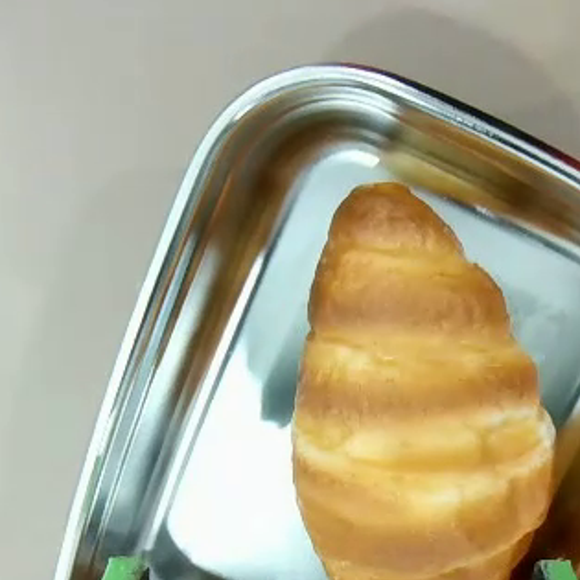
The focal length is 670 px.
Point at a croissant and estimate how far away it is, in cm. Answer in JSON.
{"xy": [418, 428], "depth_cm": 14.7}
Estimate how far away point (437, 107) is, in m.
0.115
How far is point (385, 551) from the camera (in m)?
0.154
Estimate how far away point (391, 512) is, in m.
0.149
